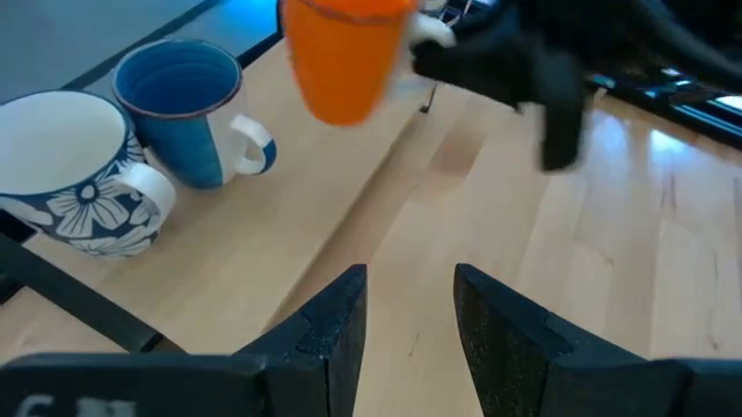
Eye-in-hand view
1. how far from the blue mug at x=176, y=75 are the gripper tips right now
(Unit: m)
0.284 m from the fingertips.
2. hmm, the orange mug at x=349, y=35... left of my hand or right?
Left, no doubt.
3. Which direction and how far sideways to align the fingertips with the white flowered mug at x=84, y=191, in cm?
17.8 cm to the left, more or less.
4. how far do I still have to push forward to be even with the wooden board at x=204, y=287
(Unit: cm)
15.8 cm from the fingertips.
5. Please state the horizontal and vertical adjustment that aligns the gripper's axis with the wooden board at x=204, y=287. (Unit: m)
Go 0.144 m to the left and 0.100 m down.
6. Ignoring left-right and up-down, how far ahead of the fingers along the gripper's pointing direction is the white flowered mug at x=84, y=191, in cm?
10.8 cm from the fingertips.
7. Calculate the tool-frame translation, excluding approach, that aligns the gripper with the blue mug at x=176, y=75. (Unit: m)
Aligning the claw with the blue mug at x=176, y=75 in the gripper's frame takes 0.170 m to the left and 0.057 m up.
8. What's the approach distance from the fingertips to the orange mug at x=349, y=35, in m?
0.142 m from the fingertips.
